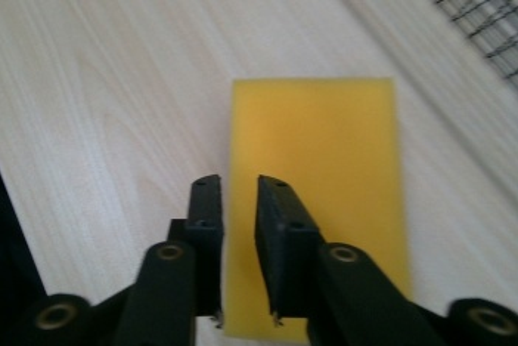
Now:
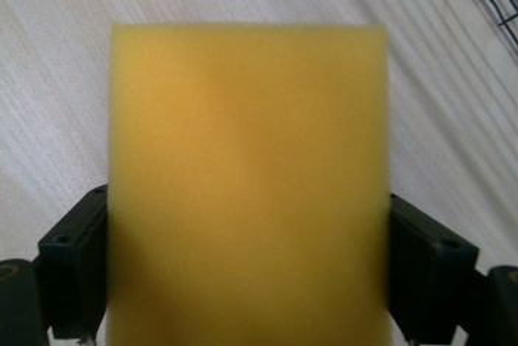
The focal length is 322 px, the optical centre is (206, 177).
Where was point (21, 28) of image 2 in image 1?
[164, 84]
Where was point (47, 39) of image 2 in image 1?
[181, 90]
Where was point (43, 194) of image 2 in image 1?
[173, 191]
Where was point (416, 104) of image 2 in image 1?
[446, 133]
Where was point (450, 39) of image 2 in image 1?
[469, 88]
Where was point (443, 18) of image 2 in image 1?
[462, 74]
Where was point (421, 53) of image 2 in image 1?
[447, 98]
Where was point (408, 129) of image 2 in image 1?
[440, 151]
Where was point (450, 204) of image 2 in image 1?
[481, 208]
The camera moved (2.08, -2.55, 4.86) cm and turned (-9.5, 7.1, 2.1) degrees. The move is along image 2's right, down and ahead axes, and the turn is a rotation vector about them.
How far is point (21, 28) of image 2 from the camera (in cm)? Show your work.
In image 1: (164, 84)
Lens distortion: small
With the camera's turn undone = (164, 84) rotated by (9.5, -7.1, -2.1) degrees = (113, 22)
Parallax in x = 113 - 21 = 92 px
Pixels from centre = 113 - 206 = -93 px
Depth = (focal length * move right - pixels from centre * move ahead) / parallax = (322 * 2.08 - (-93) * 4.86) / 92 = (669.76 - (-451.98)) / 92 = 1121.74 / 92 = 12.2 cm
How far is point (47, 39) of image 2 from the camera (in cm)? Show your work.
In image 1: (181, 90)
Lens distortion: small
With the camera's turn undone = (181, 90) rotated by (9.5, -7.1, -2.1) degrees = (133, 29)
Parallax in x = 133 - 47 = 86 px
Pixels from centre = 133 - 206 = -73 px
Depth = (focal length * move right - pixels from centre * move ahead) / parallax = (322 * 2.08 - (-73) * 4.86) / 86 = (669.76 - (-354.78)) / 86 = 1024.54 / 86 = 11.9 cm
